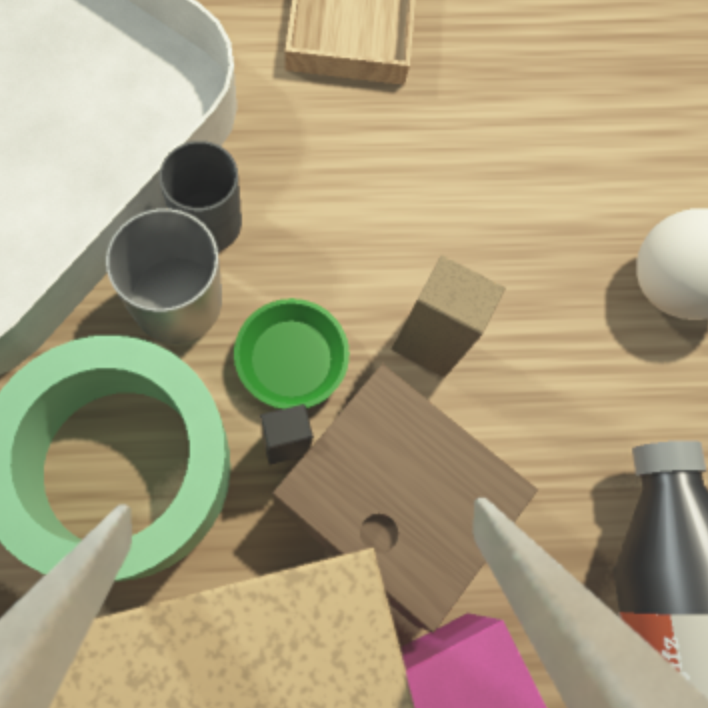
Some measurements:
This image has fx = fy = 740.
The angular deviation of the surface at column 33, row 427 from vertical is 0°.
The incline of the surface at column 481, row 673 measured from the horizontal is 0°.
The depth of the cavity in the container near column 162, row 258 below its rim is 5.1 cm.
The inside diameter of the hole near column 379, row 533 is 1.7 cm.
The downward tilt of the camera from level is 73°.
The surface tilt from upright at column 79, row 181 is 90°.
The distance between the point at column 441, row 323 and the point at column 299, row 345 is 8.6 cm.
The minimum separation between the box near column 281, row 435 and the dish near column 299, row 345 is 0.6 cm.
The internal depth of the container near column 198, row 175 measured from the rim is 4.8 cm.
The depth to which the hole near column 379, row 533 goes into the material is 0.6 cm.
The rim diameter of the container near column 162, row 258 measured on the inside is 4.8 cm.
